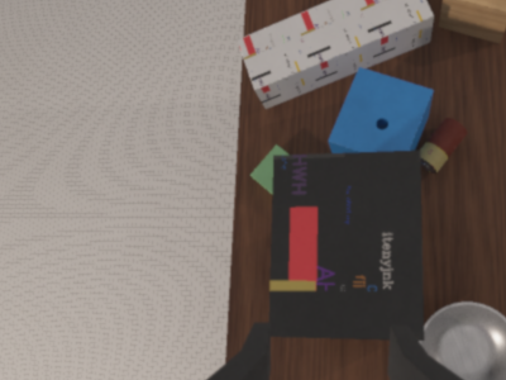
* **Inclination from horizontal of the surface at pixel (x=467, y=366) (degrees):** 0
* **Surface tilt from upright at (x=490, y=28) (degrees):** 0
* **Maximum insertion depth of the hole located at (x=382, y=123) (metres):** 0.02
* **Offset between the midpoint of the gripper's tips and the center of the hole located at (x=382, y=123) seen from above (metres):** 0.23
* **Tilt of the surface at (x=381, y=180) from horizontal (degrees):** 0
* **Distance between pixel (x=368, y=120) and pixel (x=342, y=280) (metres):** 0.26
